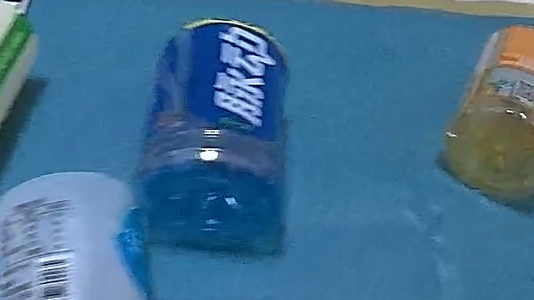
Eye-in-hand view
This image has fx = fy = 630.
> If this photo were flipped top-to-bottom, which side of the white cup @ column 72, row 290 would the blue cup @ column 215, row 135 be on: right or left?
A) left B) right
B
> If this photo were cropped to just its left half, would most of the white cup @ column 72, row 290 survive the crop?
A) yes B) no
A
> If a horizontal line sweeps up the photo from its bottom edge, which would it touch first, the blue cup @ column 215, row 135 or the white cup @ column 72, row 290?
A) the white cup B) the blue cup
A
